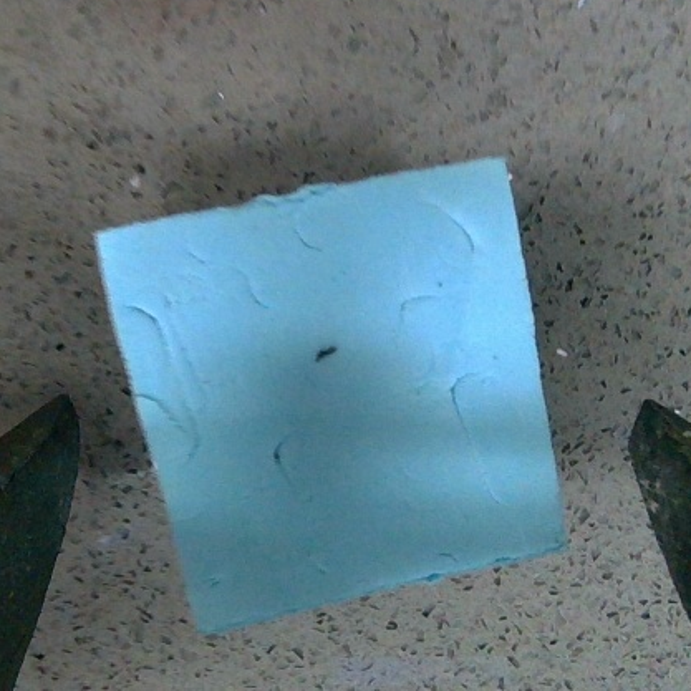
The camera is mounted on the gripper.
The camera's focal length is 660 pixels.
(1) Does the blue block surpass 3 centimeters in width? Reply YES or NO.
Solution: YES.
